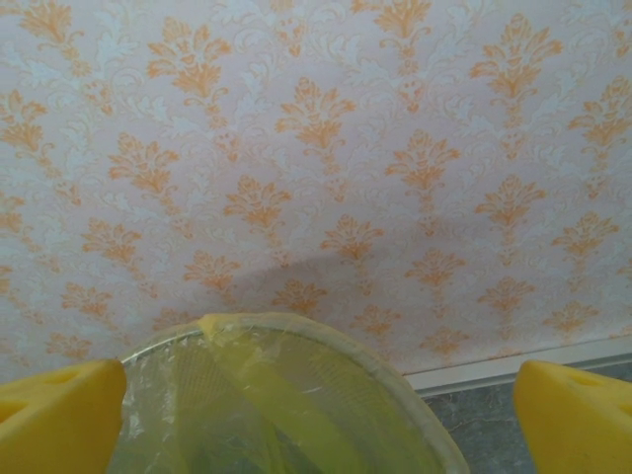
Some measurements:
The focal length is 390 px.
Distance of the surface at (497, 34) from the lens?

0.252 metres

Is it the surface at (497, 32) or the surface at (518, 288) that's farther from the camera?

The surface at (518, 288)

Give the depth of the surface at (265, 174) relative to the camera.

0.314 metres

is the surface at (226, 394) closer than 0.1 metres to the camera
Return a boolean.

False

